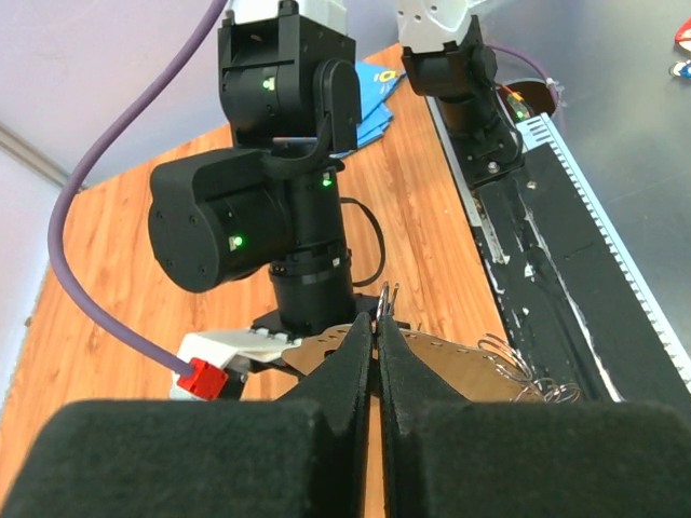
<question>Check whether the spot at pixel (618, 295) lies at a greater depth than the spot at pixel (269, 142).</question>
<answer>yes</answer>
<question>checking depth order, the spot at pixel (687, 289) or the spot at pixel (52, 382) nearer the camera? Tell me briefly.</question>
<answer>The spot at pixel (687, 289) is nearer.</answer>
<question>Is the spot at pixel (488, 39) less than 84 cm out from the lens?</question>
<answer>yes</answer>
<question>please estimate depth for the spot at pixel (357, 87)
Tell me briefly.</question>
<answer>The camera is 29.0 cm from the spot at pixel (357, 87).</answer>
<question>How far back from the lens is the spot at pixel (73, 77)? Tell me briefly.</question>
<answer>Around 81.4 cm.</answer>
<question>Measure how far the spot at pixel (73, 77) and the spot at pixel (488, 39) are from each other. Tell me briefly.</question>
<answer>I get 68.1 cm.</answer>
